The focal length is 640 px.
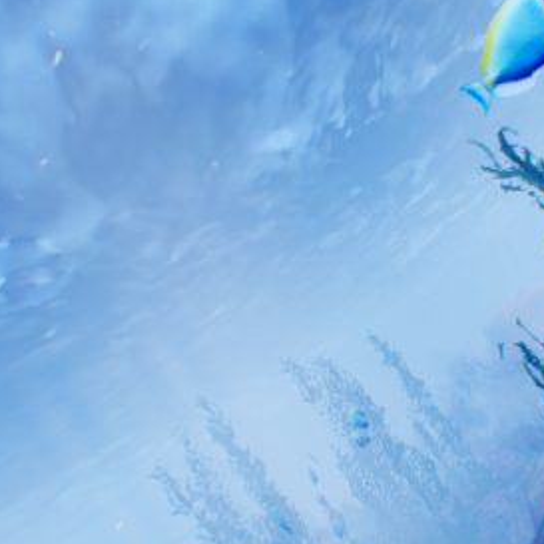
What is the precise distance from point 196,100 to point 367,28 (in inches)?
202

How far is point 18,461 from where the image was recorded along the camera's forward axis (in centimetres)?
3111

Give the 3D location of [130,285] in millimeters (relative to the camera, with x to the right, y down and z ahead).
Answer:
(-4380, 451, 21814)

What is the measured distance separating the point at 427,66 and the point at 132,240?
10975mm

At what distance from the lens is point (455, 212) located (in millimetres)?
43906

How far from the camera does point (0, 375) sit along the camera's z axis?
21870 mm

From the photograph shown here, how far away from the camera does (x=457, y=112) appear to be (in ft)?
86.4

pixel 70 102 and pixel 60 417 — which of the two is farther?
pixel 60 417

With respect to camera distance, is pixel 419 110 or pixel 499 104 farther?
pixel 499 104

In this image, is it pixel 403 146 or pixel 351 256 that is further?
pixel 351 256

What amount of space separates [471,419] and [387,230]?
1463 cm

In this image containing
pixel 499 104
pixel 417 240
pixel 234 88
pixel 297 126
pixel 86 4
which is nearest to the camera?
pixel 86 4

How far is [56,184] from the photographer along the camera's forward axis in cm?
1492

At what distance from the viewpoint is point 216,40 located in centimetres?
1374

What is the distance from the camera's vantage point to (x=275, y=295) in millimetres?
33729

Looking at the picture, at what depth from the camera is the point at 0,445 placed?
27.7m

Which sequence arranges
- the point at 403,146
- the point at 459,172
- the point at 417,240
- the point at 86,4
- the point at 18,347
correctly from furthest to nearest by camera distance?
the point at 417,240 > the point at 459,172 > the point at 403,146 > the point at 18,347 > the point at 86,4

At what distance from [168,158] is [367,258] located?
24369 millimetres

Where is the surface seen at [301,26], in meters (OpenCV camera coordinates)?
(0.81, -5.72, 14.98)

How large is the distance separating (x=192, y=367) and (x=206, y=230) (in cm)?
1586

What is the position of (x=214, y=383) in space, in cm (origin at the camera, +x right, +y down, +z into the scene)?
(-341, 731, 4293)

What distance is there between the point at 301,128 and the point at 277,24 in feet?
16.8

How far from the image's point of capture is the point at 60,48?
1169cm
